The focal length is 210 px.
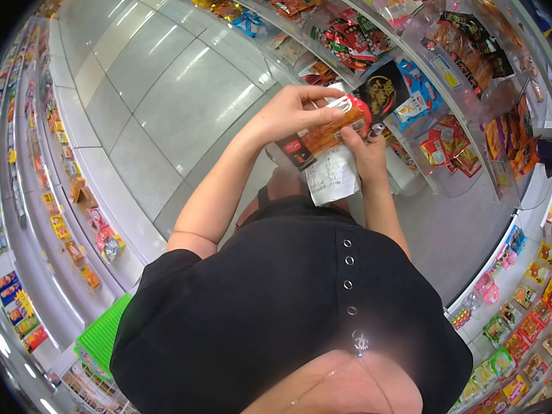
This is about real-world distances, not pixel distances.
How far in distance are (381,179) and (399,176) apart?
654 millimetres

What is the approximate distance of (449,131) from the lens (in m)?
0.506

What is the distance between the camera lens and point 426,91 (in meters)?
0.491

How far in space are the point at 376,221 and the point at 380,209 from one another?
24 millimetres

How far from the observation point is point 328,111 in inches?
9.86

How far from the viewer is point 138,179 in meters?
1.323

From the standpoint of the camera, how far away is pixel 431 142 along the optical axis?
555 millimetres

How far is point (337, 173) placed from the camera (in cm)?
31.1

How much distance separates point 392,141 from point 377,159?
63.9 cm

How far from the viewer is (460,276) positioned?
4.708 feet

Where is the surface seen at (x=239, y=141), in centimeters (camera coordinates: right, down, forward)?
(-4.9, -8.6, 26.7)

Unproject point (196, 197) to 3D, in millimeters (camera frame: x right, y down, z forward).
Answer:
(-121, -15, 306)

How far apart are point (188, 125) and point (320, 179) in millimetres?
1224

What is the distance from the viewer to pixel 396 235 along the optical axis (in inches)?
13.39

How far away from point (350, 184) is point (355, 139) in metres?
0.071

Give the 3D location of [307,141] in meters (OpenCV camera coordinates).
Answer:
(0.044, -0.093, 0.291)

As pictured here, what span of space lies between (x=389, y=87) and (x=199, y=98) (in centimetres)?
128.8

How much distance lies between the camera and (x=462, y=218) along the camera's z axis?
1141 millimetres
